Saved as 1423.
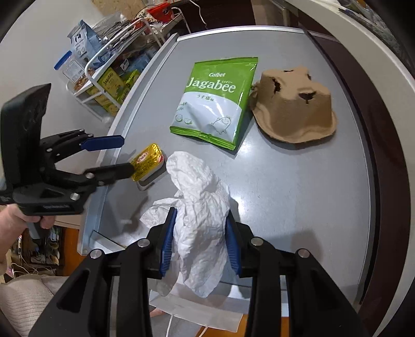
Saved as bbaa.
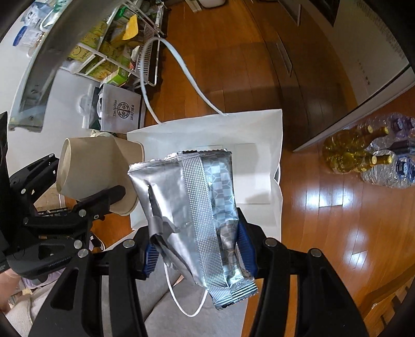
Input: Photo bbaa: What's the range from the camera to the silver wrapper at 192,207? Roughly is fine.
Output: The silver wrapper at 192,207 sits about 88 millimeters away.
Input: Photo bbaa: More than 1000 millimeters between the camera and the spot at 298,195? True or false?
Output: false
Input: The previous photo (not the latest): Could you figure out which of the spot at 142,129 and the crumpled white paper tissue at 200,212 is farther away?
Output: The spot at 142,129 is further away.
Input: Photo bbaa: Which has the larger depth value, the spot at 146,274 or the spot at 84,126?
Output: The spot at 84,126 is further away.
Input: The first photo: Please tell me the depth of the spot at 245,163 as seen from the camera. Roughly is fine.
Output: 159 millimeters or so.
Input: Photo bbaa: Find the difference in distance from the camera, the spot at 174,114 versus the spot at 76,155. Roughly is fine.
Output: It's 710 millimeters deeper.
